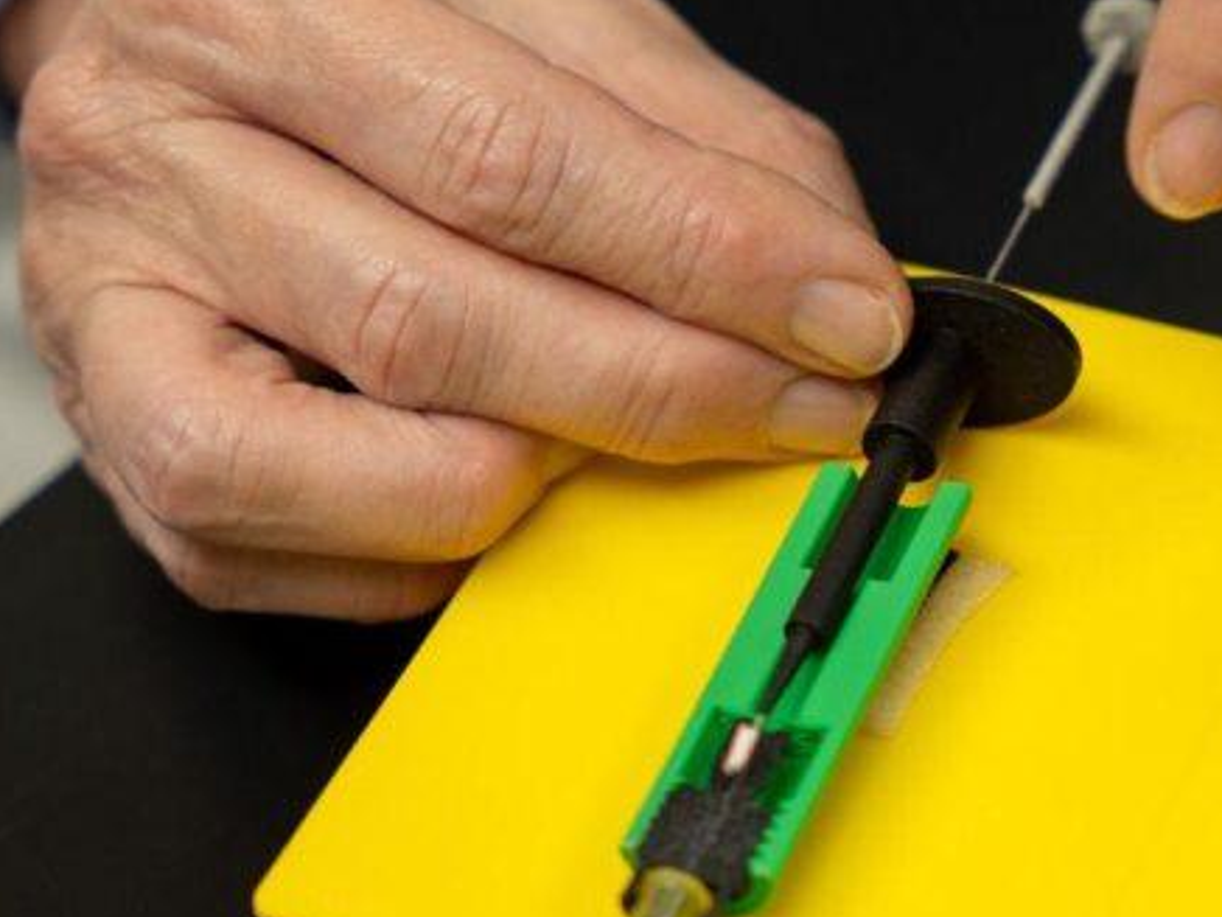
Operator: Compare pixel (828, 912) with pixel (256, 172): which one is closer to the camera?
Robot: pixel (828, 912)
Operator: Please estimate how far the green plastic syringe holder located at (822, 677) lies from the black syringe barrel located at (920, 424). (Unit: inches)
Robot: around 2 in
Operator: In this picture, how far from the camera is the black syringe barrel? (Unit: inches)
Robot: around 27 in
Operator: What is the distance between pixel (208, 158) and pixel (1080, 475), measured point to point? (Unit: inches)
Robot: around 6 in
